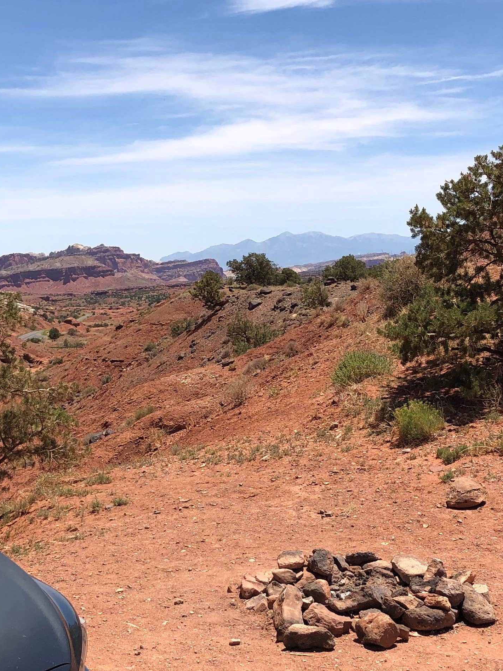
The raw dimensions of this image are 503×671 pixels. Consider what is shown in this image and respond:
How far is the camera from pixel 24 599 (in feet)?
8.86

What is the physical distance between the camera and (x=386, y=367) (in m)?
14.8

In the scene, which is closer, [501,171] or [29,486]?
[501,171]

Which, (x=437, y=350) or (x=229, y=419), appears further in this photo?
(x=229, y=419)

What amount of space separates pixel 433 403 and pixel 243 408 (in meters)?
5.13

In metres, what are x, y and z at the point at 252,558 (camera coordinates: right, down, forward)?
(0.01, 2.05, 7.77)

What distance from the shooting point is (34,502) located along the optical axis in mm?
13323

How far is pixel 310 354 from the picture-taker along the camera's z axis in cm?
1879

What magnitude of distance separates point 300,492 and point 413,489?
1355mm

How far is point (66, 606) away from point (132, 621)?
11.7 ft

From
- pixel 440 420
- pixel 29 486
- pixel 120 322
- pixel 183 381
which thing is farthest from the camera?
pixel 120 322

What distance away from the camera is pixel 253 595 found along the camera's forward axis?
654 cm

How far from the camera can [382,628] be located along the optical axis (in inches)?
220

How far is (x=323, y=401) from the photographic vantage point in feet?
48.2

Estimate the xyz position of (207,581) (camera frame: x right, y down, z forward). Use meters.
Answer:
(-0.37, 2.10, 7.18)

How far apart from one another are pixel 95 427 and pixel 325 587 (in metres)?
17.8

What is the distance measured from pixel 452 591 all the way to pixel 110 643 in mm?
2448

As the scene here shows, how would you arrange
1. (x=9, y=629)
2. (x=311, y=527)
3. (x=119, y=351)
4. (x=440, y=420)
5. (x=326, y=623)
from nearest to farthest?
(x=9, y=629)
(x=326, y=623)
(x=311, y=527)
(x=440, y=420)
(x=119, y=351)

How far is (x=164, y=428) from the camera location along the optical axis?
1883 centimetres

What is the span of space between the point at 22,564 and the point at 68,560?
616 mm

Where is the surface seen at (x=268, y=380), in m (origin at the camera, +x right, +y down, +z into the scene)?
(0.35, 1.00, 18.58)

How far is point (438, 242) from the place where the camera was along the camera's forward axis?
43.9 feet

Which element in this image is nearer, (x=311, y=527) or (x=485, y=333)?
(x=311, y=527)
